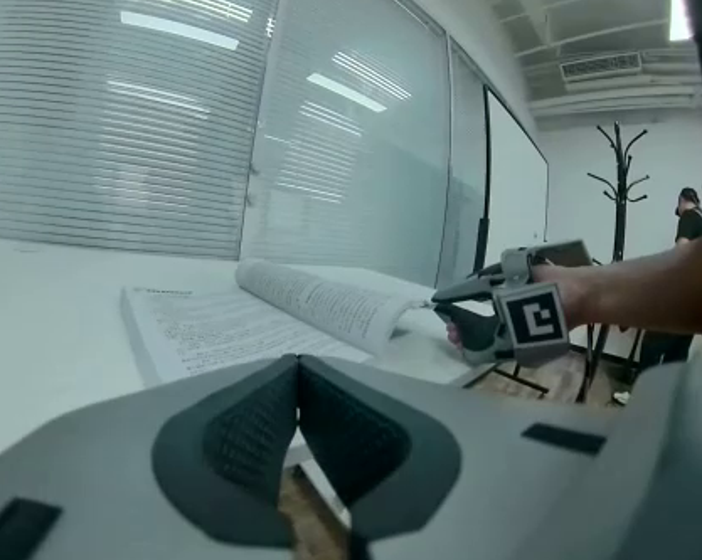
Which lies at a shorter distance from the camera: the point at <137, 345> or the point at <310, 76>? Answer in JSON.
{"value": "point at <137, 345>"}
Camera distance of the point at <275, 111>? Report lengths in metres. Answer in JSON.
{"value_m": 0.638}
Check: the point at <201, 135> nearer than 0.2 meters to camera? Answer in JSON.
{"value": false}
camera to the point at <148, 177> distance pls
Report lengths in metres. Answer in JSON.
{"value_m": 0.472}
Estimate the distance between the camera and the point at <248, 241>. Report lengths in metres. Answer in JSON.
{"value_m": 0.691}
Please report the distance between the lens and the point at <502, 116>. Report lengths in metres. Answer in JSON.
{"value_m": 0.952}
